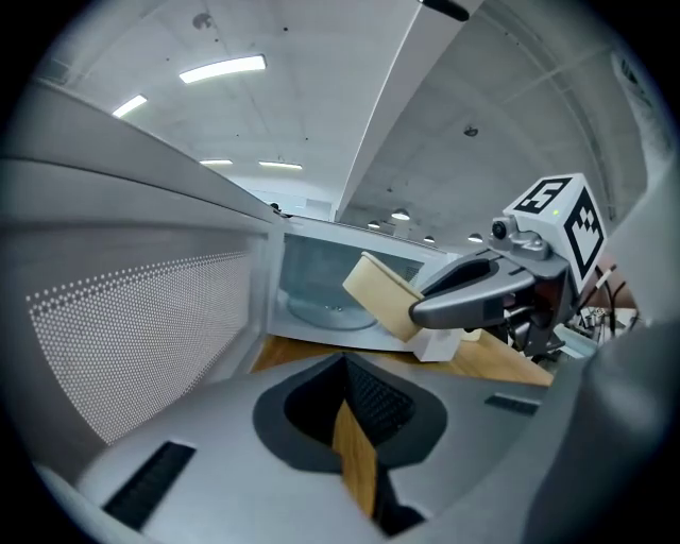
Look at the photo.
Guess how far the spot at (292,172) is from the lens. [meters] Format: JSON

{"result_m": 4.784}

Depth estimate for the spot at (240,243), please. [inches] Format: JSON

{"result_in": 6.3}

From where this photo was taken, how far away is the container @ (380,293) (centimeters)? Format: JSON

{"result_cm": 15.2}

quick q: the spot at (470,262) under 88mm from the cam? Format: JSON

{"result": false}

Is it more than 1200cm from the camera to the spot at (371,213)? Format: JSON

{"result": false}

